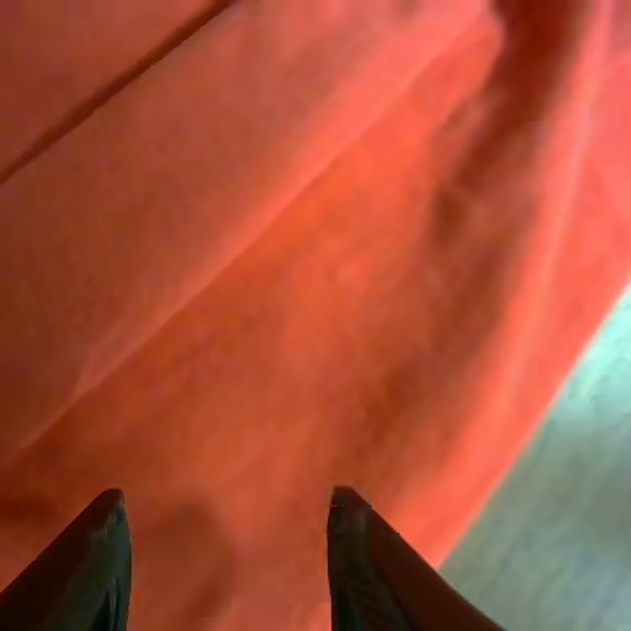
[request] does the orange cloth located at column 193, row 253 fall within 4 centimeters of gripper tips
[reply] no
